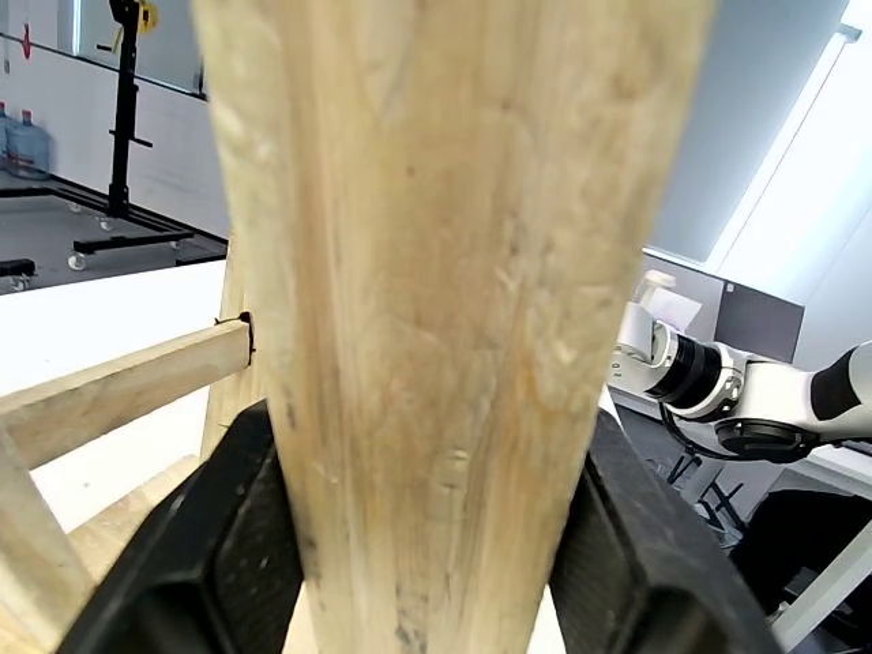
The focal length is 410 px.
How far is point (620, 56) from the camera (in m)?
0.04
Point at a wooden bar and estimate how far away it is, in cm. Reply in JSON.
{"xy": [49, 418], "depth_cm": 13.3}
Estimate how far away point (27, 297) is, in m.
0.42
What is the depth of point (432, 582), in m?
0.07
